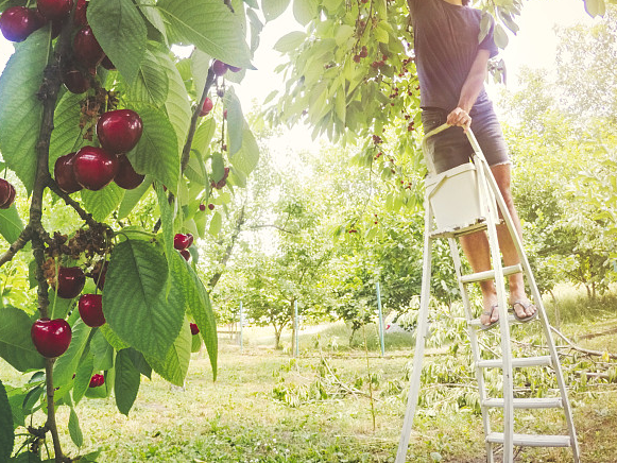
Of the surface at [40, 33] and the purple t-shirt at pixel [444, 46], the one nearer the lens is the surface at [40, 33].
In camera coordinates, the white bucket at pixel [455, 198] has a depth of 9.2 ft.
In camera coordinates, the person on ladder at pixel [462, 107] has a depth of 9.4 ft.
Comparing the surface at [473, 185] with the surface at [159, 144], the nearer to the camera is the surface at [159, 144].
